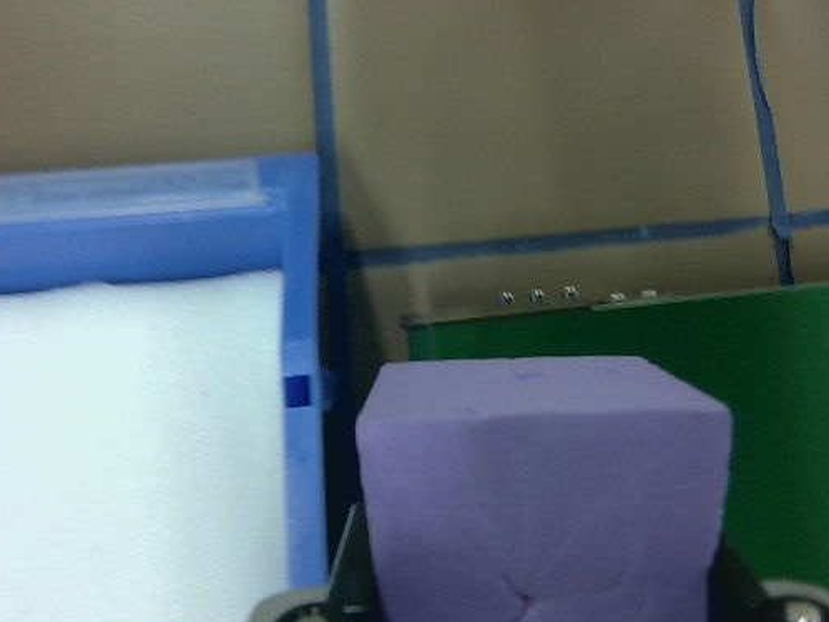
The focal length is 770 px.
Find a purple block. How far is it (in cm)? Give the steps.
Position in the image: (542, 496)
Edges: (366, 509), (723, 509)
Size in the image = 723 - 366 = 357 px
True size: about 6.7 cm
Depth = focal length * true size / size in the image = 770 * 6.7 / 357 = 14.5 cm
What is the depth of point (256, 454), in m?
0.344
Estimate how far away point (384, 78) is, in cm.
41.0
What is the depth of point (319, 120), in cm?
40.3
